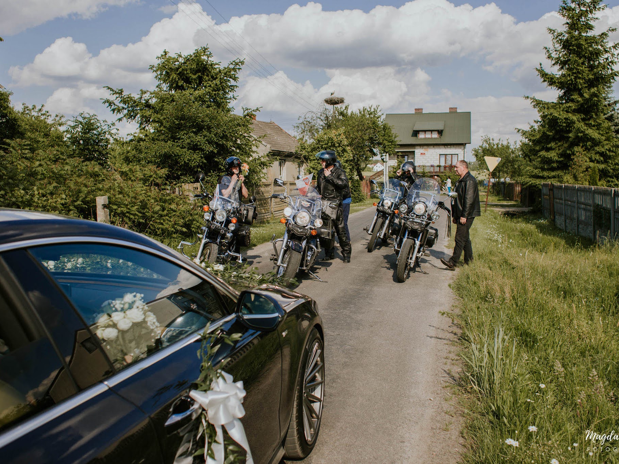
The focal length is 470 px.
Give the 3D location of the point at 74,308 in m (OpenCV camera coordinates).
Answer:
(-0.78, 0.26, 1.56)

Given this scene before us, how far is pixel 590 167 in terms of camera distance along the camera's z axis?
822 inches

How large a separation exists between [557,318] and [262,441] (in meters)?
4.19

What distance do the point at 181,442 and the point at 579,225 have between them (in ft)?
49.5

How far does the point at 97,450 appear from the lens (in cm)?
129

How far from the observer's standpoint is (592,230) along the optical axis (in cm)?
1268

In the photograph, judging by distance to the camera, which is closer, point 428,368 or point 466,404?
point 466,404

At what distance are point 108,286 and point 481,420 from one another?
8.97ft

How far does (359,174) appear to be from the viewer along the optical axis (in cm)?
3620

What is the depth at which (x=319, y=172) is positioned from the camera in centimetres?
1038

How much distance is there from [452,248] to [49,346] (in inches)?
435

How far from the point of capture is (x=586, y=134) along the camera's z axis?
2218 centimetres

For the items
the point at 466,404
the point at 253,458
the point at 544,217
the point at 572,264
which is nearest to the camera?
the point at 253,458

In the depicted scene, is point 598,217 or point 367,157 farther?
point 367,157

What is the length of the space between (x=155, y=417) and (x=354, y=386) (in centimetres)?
285

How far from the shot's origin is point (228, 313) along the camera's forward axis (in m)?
2.34

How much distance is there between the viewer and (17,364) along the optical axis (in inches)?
52.0

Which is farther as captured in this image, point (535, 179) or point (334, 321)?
point (535, 179)

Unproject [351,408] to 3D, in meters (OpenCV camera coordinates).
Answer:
(0.34, 1.41, 3.74)

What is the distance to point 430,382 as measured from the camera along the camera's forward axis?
4.23 m

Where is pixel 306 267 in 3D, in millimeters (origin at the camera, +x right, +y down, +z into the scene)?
(-48, 581, 7621)

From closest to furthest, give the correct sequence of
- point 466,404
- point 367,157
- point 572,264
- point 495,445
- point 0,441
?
point 0,441 → point 495,445 → point 466,404 → point 572,264 → point 367,157

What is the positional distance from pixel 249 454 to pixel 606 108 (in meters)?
26.3
